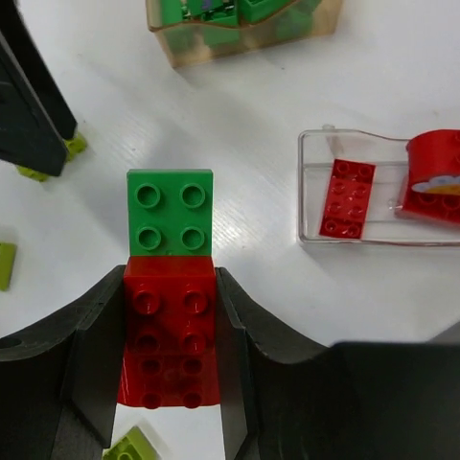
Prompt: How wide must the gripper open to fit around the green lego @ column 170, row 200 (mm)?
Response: 30 mm

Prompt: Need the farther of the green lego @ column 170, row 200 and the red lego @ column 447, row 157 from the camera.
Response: the red lego

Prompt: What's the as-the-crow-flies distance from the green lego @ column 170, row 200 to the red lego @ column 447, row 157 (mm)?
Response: 209 mm

